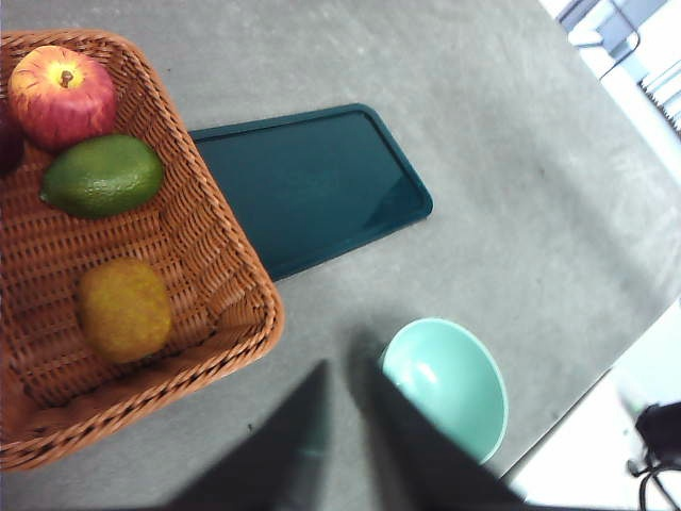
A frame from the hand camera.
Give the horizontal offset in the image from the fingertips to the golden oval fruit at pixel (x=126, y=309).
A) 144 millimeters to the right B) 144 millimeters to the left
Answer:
B
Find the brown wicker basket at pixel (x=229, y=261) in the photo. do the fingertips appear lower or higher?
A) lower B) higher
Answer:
A
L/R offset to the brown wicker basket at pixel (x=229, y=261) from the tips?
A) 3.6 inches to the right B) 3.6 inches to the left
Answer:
B
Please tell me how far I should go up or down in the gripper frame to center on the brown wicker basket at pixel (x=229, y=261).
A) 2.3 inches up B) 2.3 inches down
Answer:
B
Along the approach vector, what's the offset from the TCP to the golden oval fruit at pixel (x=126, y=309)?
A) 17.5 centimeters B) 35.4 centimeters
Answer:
A
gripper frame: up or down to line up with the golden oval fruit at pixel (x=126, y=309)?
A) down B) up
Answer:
A
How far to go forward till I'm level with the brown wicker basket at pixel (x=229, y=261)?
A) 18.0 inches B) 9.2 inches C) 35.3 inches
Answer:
B
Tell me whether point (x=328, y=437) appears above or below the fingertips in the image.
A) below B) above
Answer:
A
